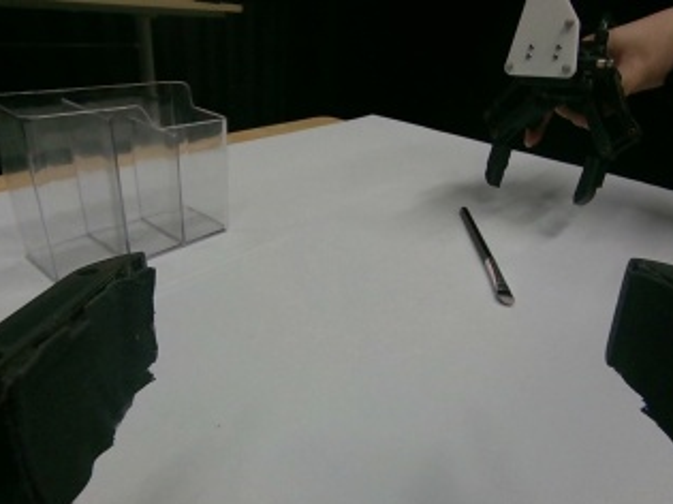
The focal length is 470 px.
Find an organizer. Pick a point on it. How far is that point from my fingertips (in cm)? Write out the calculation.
Where the fingertips would meet: pixel (376, 287), depth ≈ 11.4 cm
Organizer: pixel (112, 150), depth ≈ 26.2 cm
Ahead = object depth − fingertip depth = 26.2 − 11.4 = 14.8 cm
Right of the fingertips ≈ -13.8 cm
Down from the fingertips ≈ -6.8 cm
Distance = √(ahead² + right² + down²) = √(14.8² + (-13.8)² + (-6.8)²) = 21.3 cm
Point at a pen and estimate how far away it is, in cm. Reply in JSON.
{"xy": [503, 291], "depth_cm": 30.9}
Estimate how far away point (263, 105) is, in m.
2.700
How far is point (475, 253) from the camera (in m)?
0.367
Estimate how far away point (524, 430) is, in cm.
21.4
